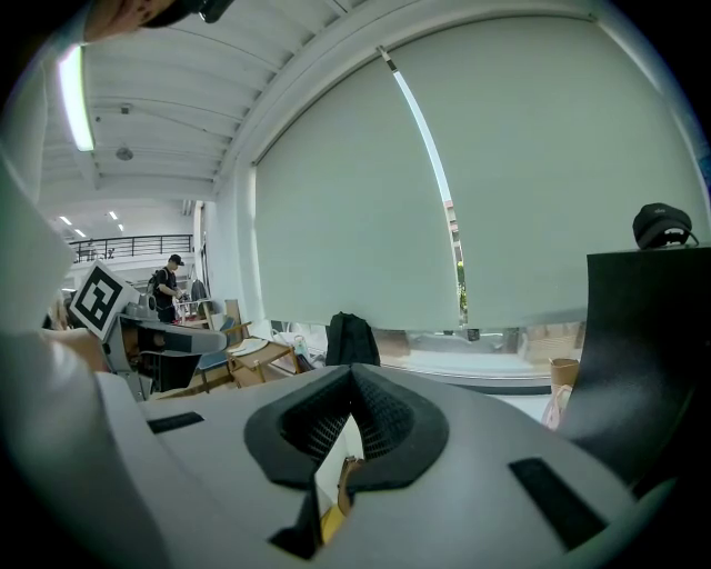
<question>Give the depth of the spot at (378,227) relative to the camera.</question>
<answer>~85 cm</answer>
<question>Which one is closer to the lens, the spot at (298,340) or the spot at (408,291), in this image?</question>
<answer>the spot at (408,291)</answer>
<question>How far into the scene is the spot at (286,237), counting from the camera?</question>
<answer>~129 cm</answer>
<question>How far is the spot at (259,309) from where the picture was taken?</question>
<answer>~162 cm</answer>
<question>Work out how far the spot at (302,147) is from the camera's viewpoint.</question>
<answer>~109 cm</answer>
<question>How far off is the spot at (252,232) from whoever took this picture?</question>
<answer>~160 cm</answer>
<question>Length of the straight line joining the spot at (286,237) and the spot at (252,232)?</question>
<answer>~64 cm</answer>
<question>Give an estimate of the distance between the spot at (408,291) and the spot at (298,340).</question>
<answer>~91 cm</answer>
